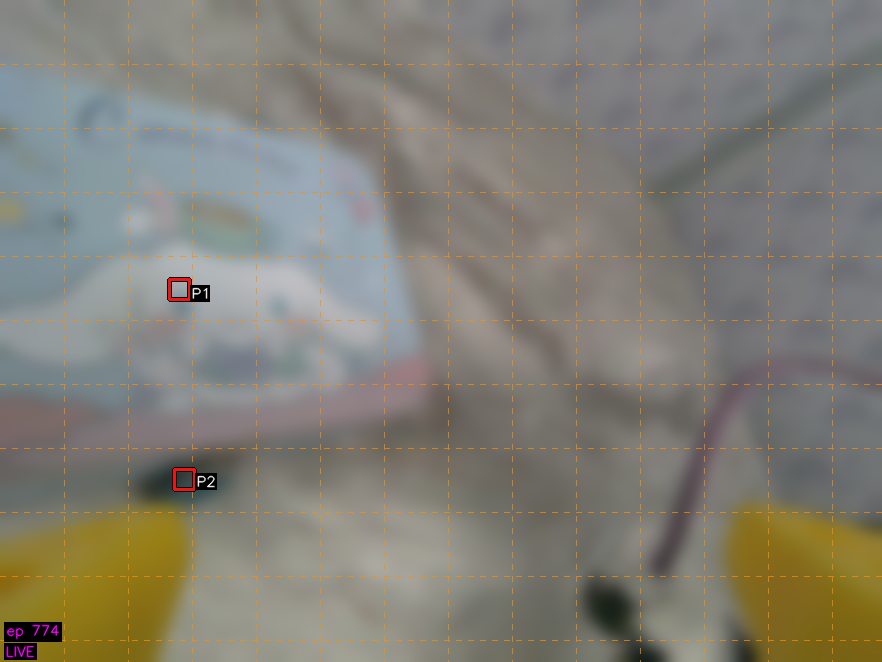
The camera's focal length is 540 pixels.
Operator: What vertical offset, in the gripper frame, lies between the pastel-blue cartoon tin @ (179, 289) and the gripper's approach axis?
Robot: up 8mm
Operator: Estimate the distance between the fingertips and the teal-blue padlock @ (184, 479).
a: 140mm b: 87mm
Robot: a
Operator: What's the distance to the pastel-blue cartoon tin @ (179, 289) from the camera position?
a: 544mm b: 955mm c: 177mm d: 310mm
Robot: c
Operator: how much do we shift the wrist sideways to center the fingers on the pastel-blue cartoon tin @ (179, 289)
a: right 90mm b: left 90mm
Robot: b
